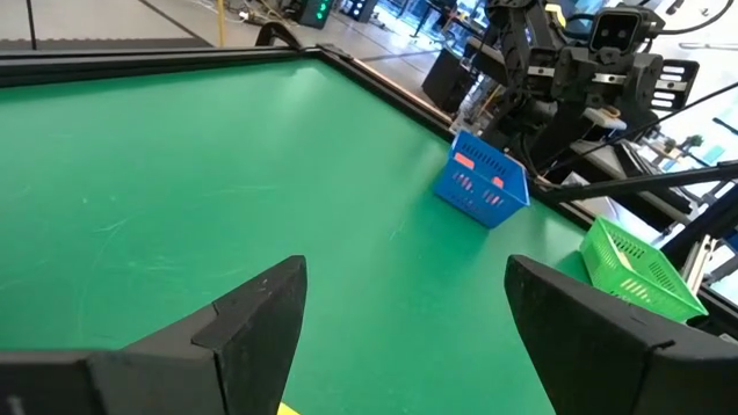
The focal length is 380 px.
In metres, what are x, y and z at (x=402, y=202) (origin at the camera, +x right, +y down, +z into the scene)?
(0.037, -0.006, 0.420)

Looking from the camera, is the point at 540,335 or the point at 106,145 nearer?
the point at 540,335

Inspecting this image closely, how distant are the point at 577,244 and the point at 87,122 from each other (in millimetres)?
625

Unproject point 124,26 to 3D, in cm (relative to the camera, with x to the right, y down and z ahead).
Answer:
(-146.6, -109.0, 225.3)

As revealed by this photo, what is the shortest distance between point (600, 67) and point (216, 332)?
0.54 m

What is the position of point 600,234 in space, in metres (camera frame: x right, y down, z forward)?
(0.318, 0.038, 0.509)

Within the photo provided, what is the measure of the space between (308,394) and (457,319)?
0.15 m

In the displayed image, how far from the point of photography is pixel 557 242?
0.54 m

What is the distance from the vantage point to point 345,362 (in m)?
0.23

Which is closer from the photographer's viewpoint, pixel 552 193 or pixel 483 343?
pixel 483 343

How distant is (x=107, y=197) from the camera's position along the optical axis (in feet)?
0.79

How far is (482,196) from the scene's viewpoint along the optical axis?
0.45m

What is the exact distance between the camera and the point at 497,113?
2.132 ft

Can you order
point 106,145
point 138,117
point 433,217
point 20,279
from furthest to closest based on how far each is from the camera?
1. point 433,217
2. point 138,117
3. point 106,145
4. point 20,279

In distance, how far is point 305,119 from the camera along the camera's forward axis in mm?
469

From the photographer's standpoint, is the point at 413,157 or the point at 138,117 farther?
the point at 413,157

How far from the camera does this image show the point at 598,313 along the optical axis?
0.07 m

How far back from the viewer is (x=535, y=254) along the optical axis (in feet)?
1.55

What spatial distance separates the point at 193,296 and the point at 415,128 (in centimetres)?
50.6

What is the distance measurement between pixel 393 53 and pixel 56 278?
5260mm

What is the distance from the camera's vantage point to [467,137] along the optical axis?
0.56m

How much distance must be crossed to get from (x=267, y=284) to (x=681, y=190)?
104.9cm

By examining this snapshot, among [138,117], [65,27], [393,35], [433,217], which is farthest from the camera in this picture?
[393,35]
